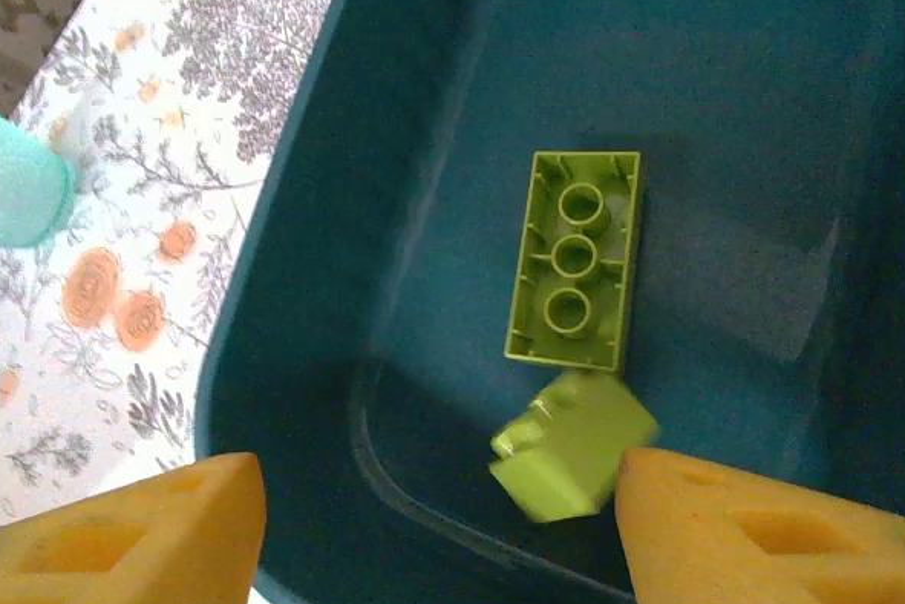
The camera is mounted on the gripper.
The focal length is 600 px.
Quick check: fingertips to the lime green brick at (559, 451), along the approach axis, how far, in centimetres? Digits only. 4.0
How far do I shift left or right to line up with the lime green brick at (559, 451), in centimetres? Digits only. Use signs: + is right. 2.9
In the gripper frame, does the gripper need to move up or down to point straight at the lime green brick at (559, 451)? down
